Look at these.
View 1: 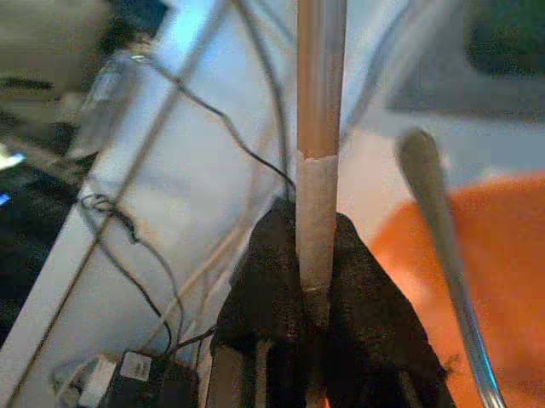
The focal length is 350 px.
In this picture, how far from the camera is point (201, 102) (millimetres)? 393 mm
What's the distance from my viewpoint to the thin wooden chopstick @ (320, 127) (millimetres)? 65 mm
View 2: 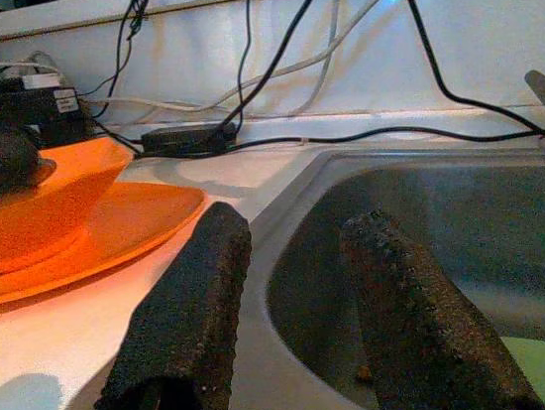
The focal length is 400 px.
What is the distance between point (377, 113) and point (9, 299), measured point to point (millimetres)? 460 mm
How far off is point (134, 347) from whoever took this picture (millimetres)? 61 mm
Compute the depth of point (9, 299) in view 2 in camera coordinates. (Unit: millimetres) 215 mm
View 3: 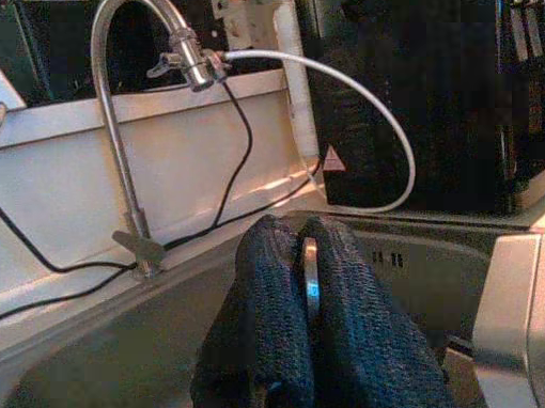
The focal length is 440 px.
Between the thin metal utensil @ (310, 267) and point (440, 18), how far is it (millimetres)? 529 mm
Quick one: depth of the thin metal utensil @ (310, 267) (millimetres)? 75 mm
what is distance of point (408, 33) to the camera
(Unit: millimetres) 542 mm
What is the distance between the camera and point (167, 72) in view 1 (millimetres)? 360 mm
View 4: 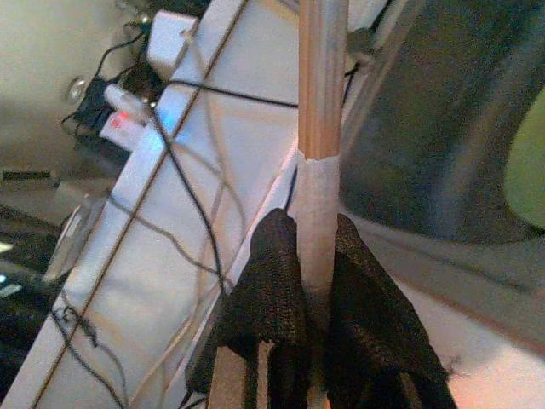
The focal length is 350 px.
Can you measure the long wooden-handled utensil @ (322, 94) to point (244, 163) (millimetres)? 462 mm
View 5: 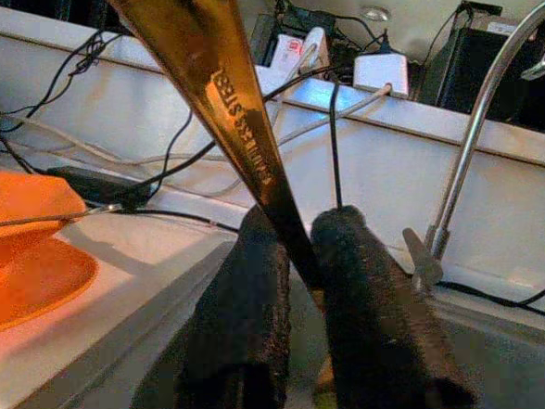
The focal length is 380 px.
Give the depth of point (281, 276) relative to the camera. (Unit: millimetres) 72 mm
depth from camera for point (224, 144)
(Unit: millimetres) 65 mm
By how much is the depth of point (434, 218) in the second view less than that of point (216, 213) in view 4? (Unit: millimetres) 70 mm
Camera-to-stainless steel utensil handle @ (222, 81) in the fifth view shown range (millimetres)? 59 mm
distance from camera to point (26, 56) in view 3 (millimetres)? 572 mm
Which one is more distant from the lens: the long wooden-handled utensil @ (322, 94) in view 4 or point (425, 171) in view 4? point (425, 171) in view 4
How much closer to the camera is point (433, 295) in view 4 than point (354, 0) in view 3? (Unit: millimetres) 375 mm
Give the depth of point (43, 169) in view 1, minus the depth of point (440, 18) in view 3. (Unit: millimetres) -92 mm
